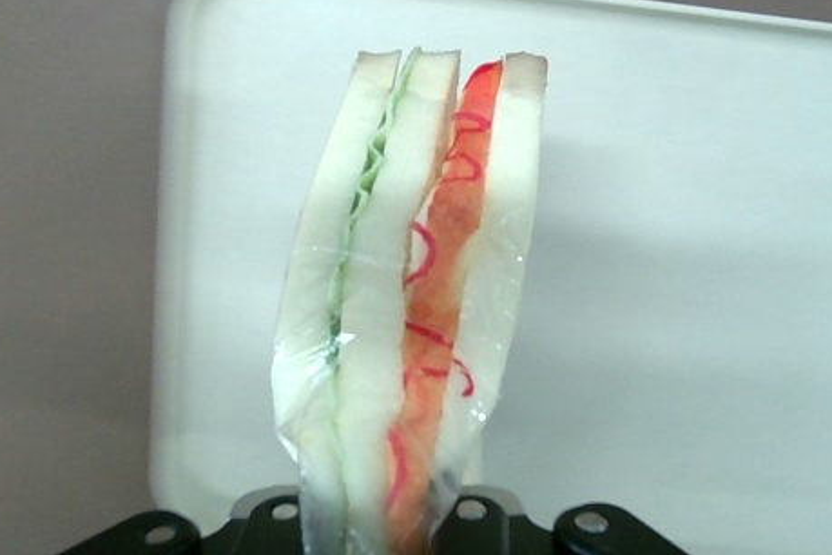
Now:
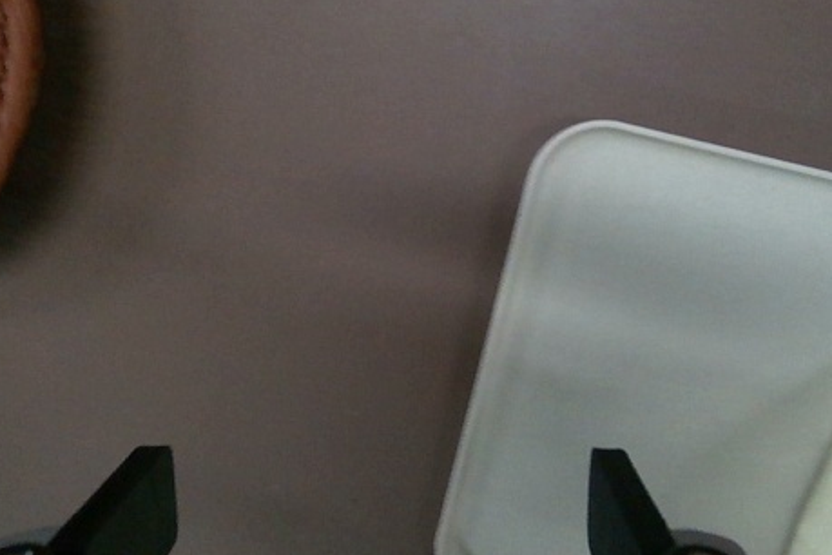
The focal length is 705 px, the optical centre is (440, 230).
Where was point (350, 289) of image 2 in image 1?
[15, 206]
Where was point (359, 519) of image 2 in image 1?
[82, 482]
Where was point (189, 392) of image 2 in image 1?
out of view
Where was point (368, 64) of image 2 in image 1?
out of view
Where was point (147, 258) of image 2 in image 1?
out of view
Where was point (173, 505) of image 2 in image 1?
on the gripper
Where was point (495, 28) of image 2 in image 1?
out of view
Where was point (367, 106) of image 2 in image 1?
out of view
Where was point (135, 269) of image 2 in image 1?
out of view
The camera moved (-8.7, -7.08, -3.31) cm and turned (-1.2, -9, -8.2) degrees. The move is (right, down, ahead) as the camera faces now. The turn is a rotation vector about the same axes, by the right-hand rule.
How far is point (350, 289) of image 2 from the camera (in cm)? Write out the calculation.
Match in image 1: (15, 206)
Lens distortion: small
Without the rotation = (15, 206) rotated by (1.2, 9, 8.2) degrees = (161, 145)
Disparity in x = 161 - 350 = -189 px
Pixels from centre = 161 - 440 = -279 px
Depth = (focal length · move right - pixels from centre · move ahead) / disparity = (705 · (-8.7) - (-279) · (-3.31)) / (-189) = (-6133.5 - 923.49) / (-189) = -7056.99 / (-189) = 37.3 cm
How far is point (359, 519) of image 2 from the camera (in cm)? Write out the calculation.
Match in image 1: (82, 482)
Lens distortion: small
Without the rotation = (82, 482) rotated by (1.2, 9, 8.2) degrees = (185, 407)
Disparity in x = 185 - 359 = -174 px
Pixels from centre = 185 - 440 = -255 px
Depth = (focal length · move right - pixels from centre · move ahead) / disparity = (705 · (-8.7) - (-255) · (-3.31)) / (-174) = (-6133.5 - 844.05) / (-174) = -6977.55 / (-174) = 40.1 cm
